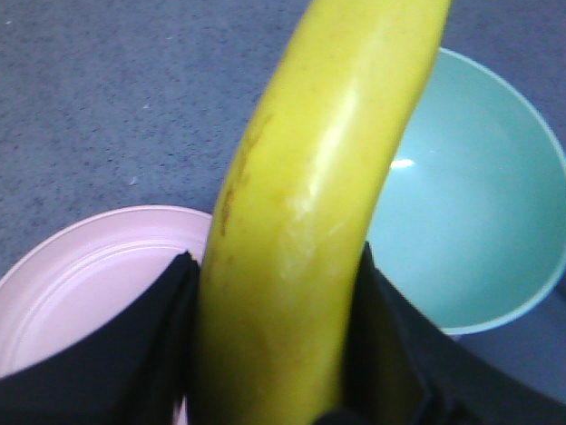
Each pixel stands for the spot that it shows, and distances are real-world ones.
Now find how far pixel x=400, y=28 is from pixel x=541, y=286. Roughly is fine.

roughly 20cm

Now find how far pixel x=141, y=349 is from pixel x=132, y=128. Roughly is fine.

roughly 31cm

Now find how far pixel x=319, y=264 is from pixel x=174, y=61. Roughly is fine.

roughly 34cm

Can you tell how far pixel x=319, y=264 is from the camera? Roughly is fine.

Maybe 10cm.

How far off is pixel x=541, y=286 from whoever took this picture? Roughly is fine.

25cm, roughly.

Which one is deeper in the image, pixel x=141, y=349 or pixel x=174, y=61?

It's pixel x=174, y=61.

